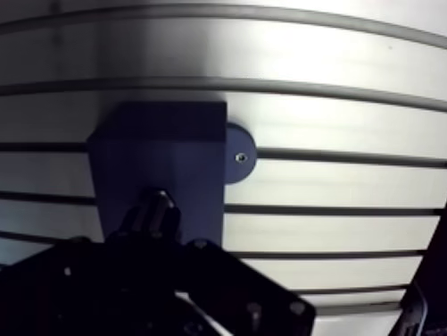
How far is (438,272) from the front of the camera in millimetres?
1656

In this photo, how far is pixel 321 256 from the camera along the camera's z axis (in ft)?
0.988

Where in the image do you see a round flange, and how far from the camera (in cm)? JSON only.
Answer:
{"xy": [238, 157], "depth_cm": 24.0}

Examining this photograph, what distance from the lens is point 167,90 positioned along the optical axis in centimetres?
22.9

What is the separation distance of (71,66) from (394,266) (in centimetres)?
34.0

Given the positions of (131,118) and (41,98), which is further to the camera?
(41,98)

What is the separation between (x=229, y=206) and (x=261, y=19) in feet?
0.484

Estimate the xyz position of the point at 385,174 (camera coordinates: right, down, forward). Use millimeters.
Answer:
(131, 4, 256)

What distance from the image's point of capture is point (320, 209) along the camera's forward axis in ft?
0.915

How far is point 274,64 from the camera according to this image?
8.62 inches

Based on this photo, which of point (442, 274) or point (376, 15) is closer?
point (376, 15)

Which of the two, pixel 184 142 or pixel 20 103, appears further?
pixel 20 103

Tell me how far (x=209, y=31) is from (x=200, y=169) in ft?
0.310

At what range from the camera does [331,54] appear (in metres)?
0.214

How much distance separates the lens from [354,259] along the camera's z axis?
29.9 cm

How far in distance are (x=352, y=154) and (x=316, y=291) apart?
0.501 feet

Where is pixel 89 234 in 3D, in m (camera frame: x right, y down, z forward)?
(-0.121, 0.060, 0.290)

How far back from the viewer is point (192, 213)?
0.189 meters
